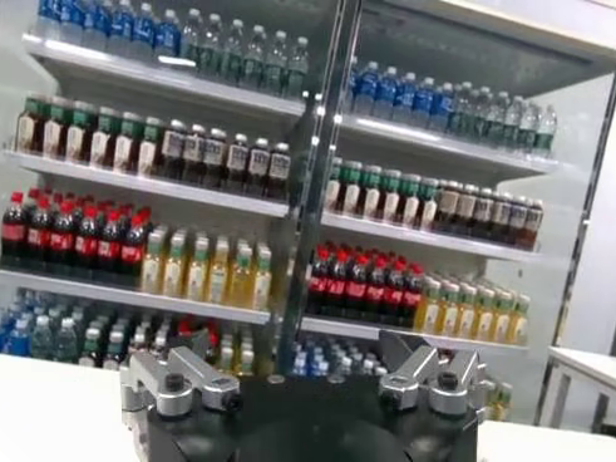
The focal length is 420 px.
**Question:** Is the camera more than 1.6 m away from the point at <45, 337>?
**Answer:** nope

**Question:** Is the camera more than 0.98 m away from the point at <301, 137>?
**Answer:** yep

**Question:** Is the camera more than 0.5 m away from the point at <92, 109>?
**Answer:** yep

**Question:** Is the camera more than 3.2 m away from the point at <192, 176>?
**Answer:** nope

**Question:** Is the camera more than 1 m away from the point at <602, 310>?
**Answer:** yep

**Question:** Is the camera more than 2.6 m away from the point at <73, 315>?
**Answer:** nope

